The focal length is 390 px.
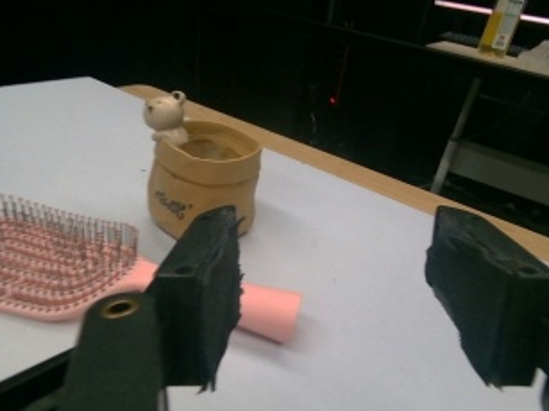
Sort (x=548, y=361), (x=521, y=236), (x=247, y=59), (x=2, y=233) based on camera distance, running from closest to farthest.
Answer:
(x=548, y=361) → (x=2, y=233) → (x=521, y=236) → (x=247, y=59)

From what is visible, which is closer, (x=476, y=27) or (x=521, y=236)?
(x=521, y=236)

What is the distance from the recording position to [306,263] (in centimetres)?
29.8

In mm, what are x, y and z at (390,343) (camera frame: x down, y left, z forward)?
(87, -73, 238)

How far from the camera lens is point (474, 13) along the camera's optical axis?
1.338 metres

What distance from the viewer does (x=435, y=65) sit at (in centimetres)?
101.3

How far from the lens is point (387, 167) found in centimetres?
181.7

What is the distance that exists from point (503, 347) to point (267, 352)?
0.173 meters

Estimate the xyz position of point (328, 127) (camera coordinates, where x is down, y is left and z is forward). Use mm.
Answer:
(-399, -279, 1987)

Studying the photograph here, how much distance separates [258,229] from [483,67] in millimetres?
916

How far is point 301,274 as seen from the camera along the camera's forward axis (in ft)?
0.940

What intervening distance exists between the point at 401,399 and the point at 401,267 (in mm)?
122

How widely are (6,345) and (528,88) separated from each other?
43.52 inches

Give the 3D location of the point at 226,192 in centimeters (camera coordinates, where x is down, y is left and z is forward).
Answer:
(-0.9, 3.3, 27.3)

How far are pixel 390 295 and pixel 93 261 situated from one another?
0.201 m

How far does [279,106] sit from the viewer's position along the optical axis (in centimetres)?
184.0

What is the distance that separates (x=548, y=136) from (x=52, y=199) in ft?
5.484

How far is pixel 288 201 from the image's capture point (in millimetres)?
379

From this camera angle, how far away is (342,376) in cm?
21.5

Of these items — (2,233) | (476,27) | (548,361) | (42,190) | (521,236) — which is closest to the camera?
(548,361)

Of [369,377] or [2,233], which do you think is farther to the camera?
[2,233]

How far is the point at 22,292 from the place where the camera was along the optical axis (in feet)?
0.759

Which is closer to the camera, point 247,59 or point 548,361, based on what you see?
point 548,361
